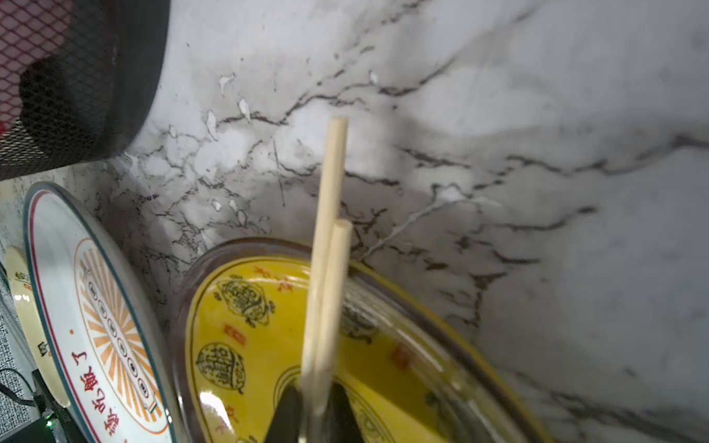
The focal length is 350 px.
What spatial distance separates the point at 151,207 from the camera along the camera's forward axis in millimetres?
158

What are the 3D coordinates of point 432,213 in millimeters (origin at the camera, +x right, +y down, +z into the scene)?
(18, -2, 84)

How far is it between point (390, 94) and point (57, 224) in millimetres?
243

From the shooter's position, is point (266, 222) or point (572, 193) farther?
point (266, 222)

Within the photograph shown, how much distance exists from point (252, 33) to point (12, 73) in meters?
0.081

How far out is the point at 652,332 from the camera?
69mm

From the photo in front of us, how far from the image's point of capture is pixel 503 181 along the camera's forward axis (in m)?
0.075

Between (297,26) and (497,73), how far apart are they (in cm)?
5.2

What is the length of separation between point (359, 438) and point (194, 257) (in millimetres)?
106

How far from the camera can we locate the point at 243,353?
13.7cm

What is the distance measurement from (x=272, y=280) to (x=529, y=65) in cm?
8.6

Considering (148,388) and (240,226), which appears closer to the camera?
(240,226)

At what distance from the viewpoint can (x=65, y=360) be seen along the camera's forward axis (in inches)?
10.05

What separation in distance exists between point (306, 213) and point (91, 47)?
9.2cm

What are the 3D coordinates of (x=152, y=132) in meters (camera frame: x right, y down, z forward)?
(-0.089, -0.036, 0.142)

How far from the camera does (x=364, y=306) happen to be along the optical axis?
0.283 ft

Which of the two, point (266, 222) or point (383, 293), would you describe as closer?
point (383, 293)

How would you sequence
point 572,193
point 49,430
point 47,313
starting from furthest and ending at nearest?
1. point 49,430
2. point 47,313
3. point 572,193

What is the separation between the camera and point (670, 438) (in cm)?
7.2

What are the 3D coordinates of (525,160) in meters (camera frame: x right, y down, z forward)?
(0.033, -0.011, 0.072)

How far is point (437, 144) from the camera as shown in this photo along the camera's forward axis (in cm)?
8.0

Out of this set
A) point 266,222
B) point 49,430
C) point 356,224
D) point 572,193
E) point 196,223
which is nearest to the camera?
point 572,193

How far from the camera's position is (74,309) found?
0.810 feet
